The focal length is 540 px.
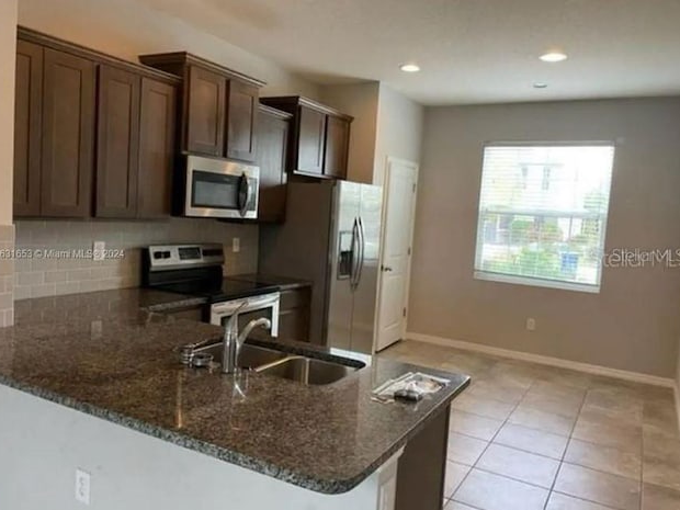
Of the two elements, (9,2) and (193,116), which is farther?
(193,116)

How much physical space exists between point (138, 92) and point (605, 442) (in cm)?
378

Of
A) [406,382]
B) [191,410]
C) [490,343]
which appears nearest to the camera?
[191,410]

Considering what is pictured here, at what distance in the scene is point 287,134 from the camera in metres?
4.51

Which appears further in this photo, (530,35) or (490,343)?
(490,343)

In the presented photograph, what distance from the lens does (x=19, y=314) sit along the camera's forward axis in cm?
260

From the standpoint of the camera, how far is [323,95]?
5.50 metres

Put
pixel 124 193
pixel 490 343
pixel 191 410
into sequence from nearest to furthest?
pixel 191 410, pixel 124 193, pixel 490 343

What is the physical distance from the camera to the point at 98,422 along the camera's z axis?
1.78m

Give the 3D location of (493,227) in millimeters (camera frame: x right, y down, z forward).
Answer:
(1689, -303, 5944)

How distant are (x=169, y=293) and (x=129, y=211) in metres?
0.60

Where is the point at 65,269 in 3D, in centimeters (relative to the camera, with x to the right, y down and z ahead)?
(-164, 9, 320)

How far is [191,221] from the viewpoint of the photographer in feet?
13.5

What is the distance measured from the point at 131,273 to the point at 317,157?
198cm

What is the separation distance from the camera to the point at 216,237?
4.37 metres

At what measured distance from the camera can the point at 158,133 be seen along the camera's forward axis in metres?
3.29

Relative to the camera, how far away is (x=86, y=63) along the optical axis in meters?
2.81

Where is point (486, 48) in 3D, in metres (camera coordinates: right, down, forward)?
(1.06, -1.49, 3.90)

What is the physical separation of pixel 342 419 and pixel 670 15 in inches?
122

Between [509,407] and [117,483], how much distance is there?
331 centimetres

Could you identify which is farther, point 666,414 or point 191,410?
point 666,414

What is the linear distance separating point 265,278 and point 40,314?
2065mm

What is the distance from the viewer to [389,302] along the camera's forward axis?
5906 millimetres
